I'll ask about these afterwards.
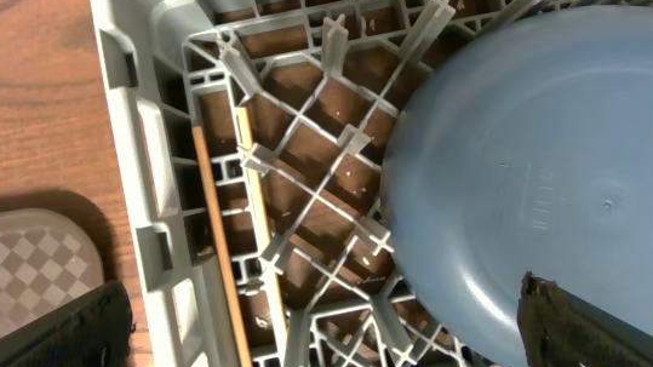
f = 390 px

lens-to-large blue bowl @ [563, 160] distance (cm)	17
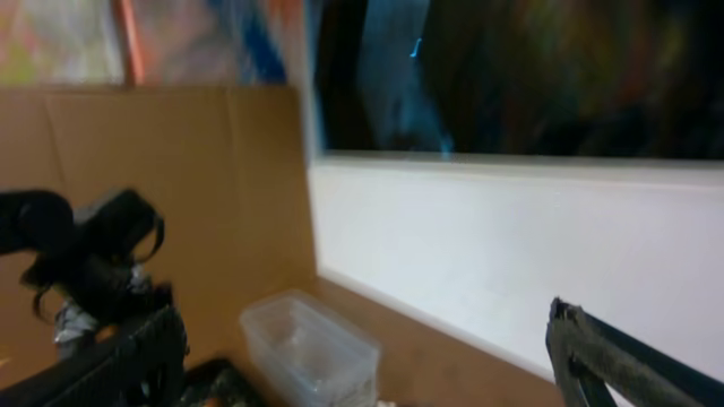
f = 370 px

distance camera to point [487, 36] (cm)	67
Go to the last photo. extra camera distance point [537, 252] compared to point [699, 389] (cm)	56
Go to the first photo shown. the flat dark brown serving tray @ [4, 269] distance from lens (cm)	27
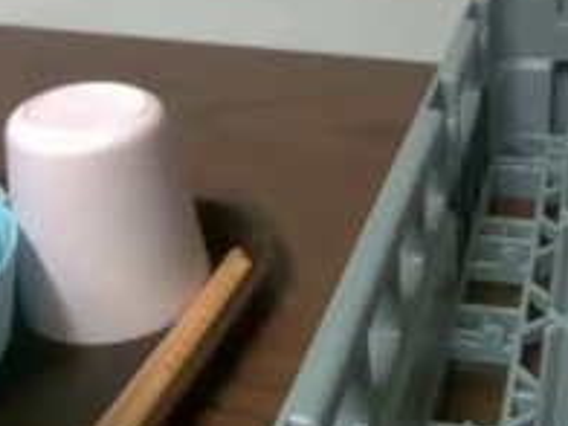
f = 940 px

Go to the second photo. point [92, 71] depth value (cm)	79
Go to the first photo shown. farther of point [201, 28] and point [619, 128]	point [201, 28]
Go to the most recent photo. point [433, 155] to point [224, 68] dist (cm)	33
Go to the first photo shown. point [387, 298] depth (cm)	25
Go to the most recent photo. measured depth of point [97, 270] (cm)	37
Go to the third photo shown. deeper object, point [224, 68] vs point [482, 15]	point [224, 68]
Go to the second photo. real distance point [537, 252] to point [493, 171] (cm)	16
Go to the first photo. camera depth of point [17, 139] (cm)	28
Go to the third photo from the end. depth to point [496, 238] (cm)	18
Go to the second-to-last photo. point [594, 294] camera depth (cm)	56
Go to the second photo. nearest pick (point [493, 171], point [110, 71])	point [493, 171]
